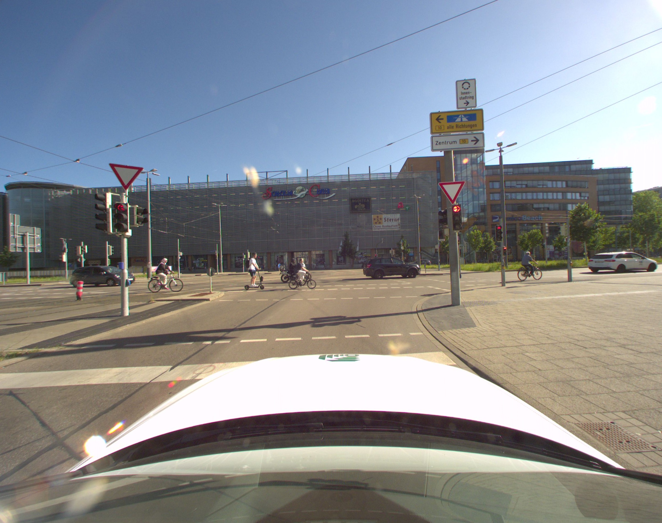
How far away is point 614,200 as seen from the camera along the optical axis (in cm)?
7327

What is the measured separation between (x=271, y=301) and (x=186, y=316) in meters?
3.26

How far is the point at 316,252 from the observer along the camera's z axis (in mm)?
63725

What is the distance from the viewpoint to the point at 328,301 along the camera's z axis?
9.30 meters

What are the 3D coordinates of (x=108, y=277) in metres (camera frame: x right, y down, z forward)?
(-16.47, 1.26, 17.93)

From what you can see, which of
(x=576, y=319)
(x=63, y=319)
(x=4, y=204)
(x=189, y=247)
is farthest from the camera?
(x=4, y=204)

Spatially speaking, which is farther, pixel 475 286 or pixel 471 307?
pixel 475 286

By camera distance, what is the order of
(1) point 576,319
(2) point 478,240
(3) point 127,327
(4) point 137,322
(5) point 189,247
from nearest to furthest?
(1) point 576,319, (3) point 127,327, (4) point 137,322, (2) point 478,240, (5) point 189,247

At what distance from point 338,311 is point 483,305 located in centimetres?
444

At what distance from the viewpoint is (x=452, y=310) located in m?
7.11

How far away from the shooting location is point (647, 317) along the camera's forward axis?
5245 millimetres

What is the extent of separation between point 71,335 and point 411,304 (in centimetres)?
889

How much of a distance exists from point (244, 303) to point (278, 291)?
3.52 meters

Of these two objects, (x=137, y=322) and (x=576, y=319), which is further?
(x=137, y=322)

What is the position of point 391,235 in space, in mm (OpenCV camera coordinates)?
(13947, -6012, 62083)

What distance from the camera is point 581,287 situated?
1043 centimetres

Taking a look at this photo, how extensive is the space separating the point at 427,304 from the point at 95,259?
323 ft

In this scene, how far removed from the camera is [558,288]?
1054 cm

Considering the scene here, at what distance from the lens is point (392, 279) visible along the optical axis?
18125mm

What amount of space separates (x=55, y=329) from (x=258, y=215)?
2404 inches

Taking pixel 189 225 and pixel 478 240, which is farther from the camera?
pixel 189 225

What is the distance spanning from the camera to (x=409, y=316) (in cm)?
685

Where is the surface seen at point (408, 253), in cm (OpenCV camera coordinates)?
(1834, -160, 6236)
